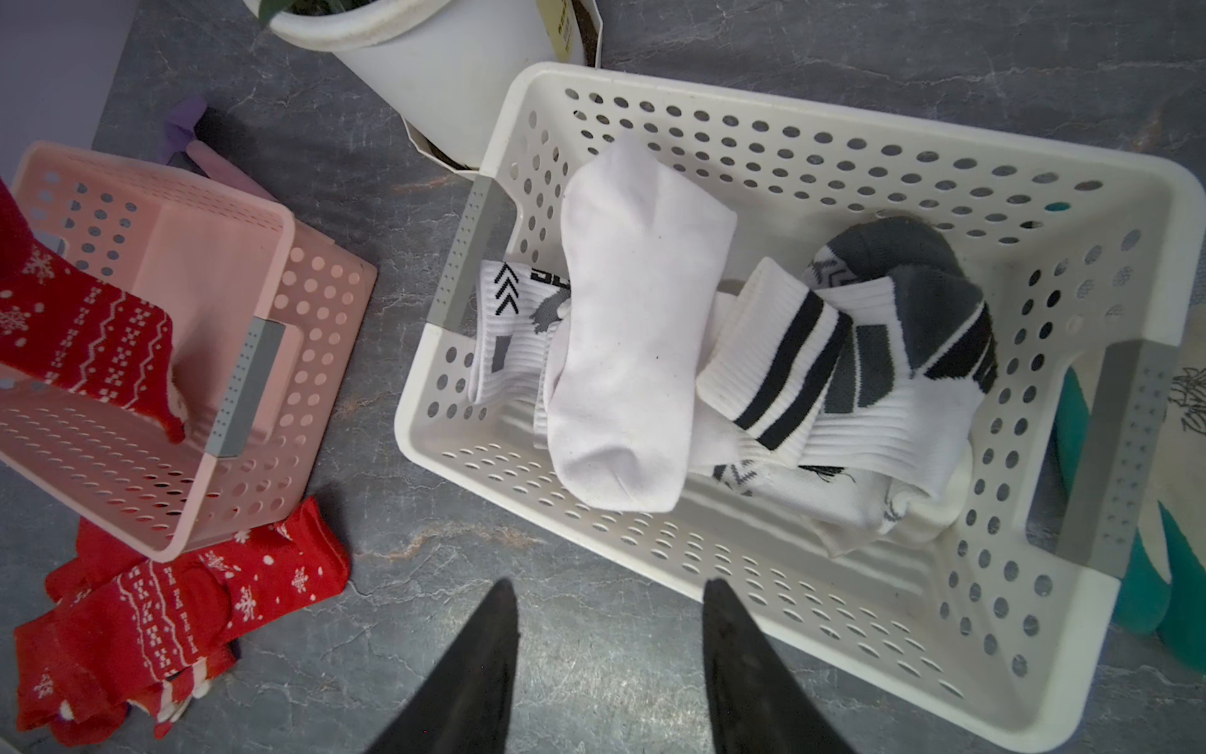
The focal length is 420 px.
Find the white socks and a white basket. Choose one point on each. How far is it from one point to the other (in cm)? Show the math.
White socks: pixel (627, 327), depth ≈ 20.9 cm
White basket: pixel (847, 589), depth ≈ 22.6 cm
Difference across the image ≈ 17.6 cm
Depth difference = 22.6 - 20.9 = 1.7 cm
Total distance = √(difference across the image² + depth difference²) = √(17.6² + 1.7²) = 17.7 cm
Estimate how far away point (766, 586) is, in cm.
19.8
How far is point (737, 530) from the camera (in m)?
0.245
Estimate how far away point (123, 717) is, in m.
0.333
